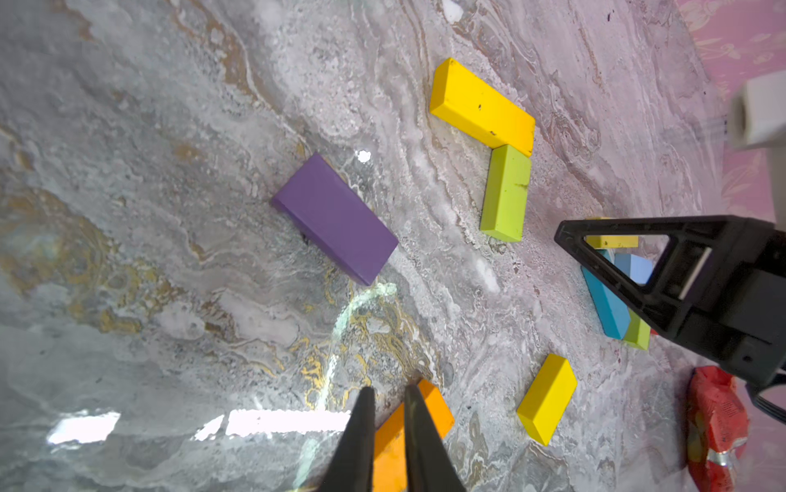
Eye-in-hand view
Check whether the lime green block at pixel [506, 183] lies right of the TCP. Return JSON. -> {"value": true}
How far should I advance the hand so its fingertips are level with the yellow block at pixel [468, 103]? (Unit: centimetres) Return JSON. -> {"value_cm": 13.3}
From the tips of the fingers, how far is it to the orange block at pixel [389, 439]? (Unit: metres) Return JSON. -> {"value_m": 0.071}
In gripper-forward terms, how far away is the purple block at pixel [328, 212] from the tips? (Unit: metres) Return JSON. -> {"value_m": 0.059}
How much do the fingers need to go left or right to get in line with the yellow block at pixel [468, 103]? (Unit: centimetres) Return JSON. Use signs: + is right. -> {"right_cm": 5.0}
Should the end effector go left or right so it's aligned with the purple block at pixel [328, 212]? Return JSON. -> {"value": "left"}
